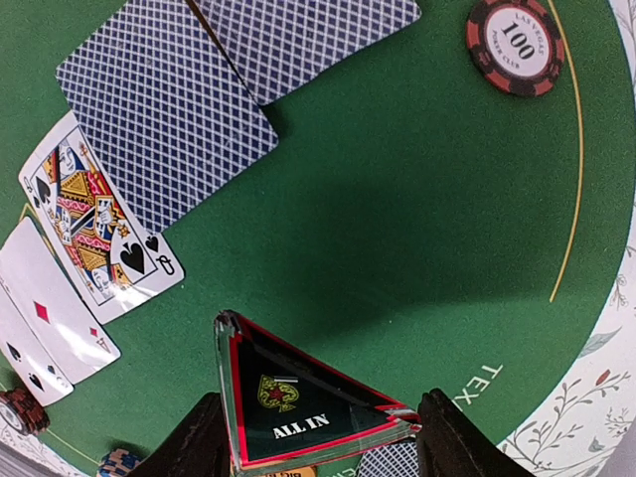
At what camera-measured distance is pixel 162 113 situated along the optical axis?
104mm

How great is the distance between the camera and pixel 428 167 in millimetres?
108

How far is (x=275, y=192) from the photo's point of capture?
0.371ft

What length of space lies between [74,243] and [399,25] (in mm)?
154

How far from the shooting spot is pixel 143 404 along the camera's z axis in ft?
0.492

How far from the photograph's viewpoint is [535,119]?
99 millimetres

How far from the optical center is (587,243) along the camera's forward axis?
11.1cm

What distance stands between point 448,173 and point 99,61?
0.136 meters

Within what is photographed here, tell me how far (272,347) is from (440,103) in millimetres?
91

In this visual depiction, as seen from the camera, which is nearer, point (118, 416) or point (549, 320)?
point (549, 320)

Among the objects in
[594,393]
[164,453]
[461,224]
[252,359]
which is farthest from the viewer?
[594,393]

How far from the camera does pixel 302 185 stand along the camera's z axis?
11.2 cm

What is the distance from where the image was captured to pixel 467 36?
0.301 feet

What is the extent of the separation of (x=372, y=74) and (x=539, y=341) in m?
0.130

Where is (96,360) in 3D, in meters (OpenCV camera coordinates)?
(-0.116, 0.064, 0.142)

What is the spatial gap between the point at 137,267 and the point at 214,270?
34 millimetres

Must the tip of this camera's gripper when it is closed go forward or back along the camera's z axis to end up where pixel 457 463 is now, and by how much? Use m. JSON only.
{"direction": "back", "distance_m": 0.029}

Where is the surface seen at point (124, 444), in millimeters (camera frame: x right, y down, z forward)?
(-125, 134, 165)

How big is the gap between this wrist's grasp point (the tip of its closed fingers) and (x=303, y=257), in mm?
52

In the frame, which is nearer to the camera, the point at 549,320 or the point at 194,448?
the point at 194,448

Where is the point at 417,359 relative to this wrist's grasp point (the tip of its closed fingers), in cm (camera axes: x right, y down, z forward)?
(3.9, -0.2, 3.6)

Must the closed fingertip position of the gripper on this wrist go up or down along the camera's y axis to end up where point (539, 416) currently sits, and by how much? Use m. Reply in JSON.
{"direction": "down", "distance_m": 0.046}

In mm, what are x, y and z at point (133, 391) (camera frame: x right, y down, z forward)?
(-98, 81, 147)

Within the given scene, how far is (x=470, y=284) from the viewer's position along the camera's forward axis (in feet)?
0.389

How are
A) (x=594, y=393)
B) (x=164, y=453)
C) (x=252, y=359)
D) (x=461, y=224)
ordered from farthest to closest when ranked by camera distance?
(x=594, y=393) > (x=461, y=224) > (x=252, y=359) > (x=164, y=453)

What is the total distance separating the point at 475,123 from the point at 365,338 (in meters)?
0.089

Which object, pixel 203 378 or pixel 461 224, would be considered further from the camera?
pixel 203 378
